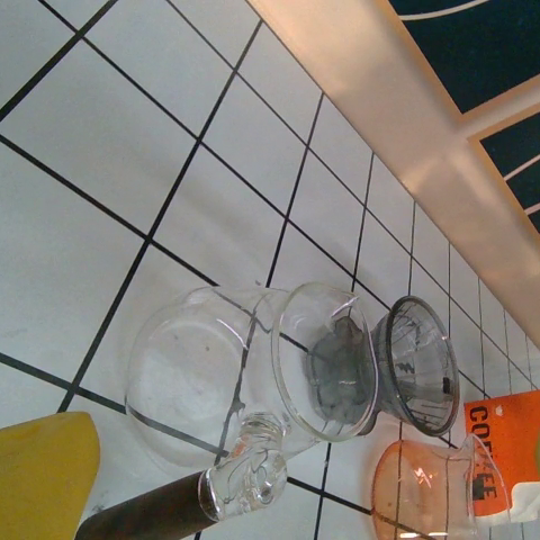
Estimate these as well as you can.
In the camera view, which side of the orange dripper at (425, 495), right or left, faces away from the gripper? Format: JSON
Answer:
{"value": "right"}
If the camera pans left, does the grey dripper at (414, 362) leave the frame earlier or later than whatever is at the centre right now? Format: JSON
Answer:
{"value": "earlier"}
Taking leftward in the camera view as positive, is the sideways position of the orange dripper at (425, 495) minus that of the gripper positive or negative? Format: JSON
Answer:
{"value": "negative"}
Pushing the grey dripper at (414, 362) rightward: does that bring it nearer the image centre? Format: JSON
Answer:
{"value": "no"}
